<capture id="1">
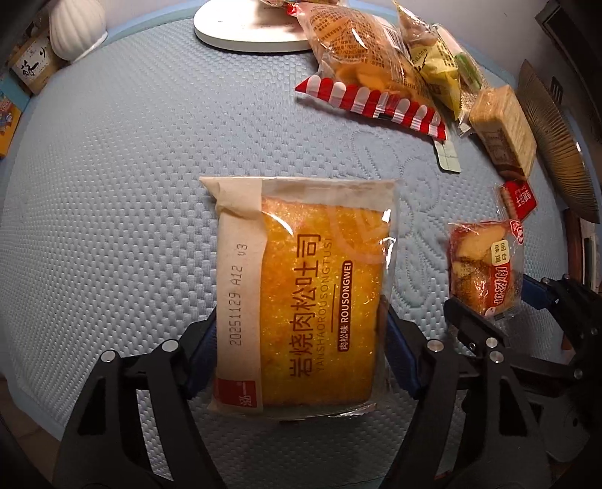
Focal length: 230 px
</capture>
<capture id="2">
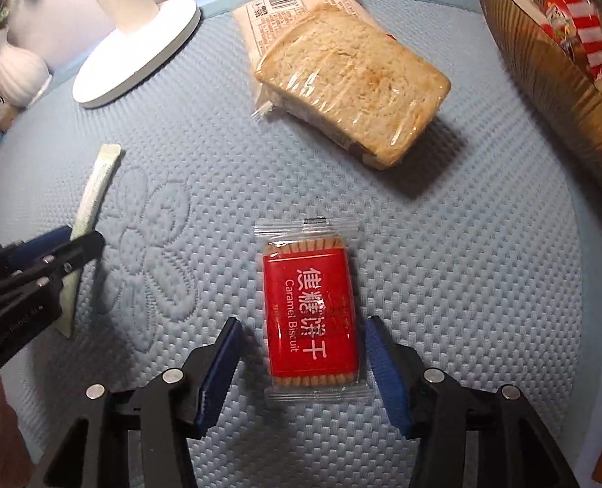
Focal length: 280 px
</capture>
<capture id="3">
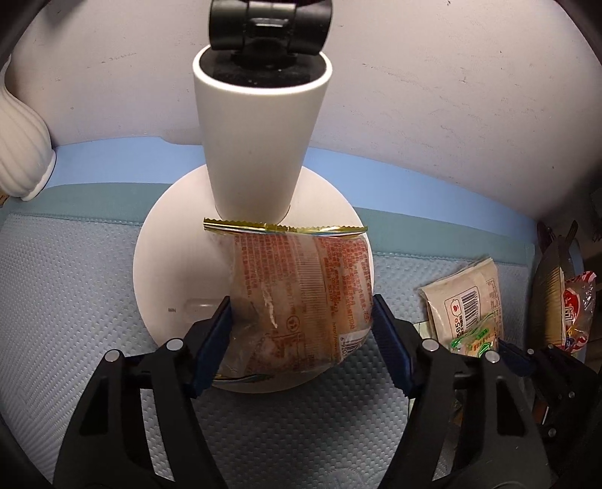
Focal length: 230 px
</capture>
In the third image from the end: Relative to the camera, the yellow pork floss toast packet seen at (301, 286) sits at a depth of 8.6 centimeters.
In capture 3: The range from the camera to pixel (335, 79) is 12.4 centimeters.
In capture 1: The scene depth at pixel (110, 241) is 9.6 centimeters.
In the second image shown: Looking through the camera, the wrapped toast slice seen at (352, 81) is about 9.2 centimeters away.
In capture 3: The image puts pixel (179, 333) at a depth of 10.5 centimeters.
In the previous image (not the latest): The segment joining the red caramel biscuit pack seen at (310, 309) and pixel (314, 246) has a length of 2.5 centimeters.
